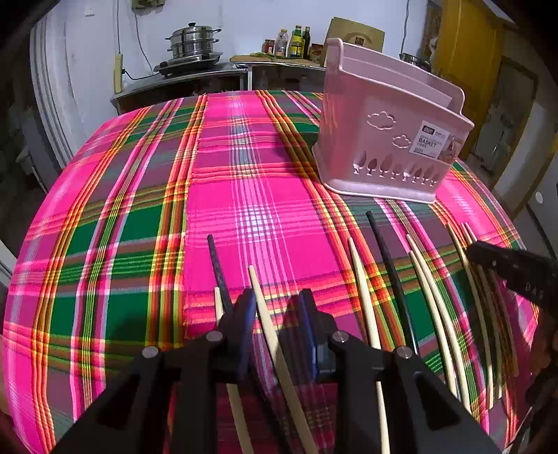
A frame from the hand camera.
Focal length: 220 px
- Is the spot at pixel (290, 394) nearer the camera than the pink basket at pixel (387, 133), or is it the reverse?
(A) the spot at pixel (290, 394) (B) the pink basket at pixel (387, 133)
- (A) the spot at pixel (290, 394)
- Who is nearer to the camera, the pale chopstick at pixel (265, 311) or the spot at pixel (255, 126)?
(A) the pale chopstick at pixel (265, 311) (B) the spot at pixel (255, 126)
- (A) the pale chopstick at pixel (265, 311)
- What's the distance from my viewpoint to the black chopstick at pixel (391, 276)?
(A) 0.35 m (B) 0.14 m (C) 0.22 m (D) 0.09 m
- (B) 0.14 m
